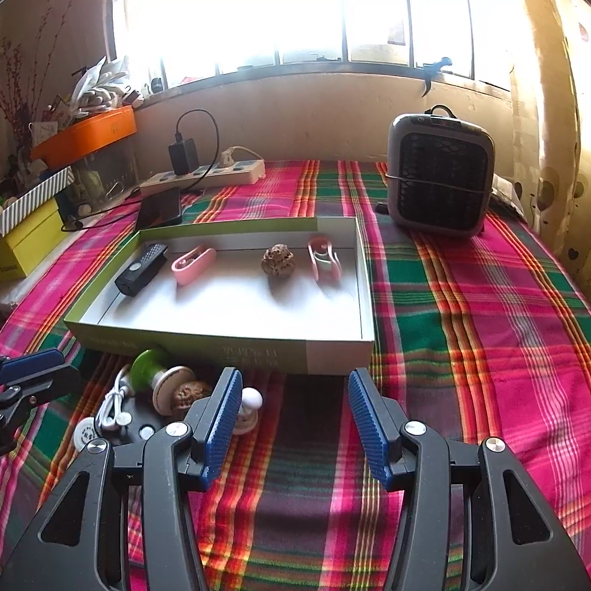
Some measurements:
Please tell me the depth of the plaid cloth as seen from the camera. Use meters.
0.18 m
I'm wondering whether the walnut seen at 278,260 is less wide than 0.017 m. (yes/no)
no
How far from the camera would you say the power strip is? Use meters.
0.43 m
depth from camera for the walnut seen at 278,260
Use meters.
0.23 m
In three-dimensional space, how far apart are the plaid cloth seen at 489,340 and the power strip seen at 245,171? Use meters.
0.43 m
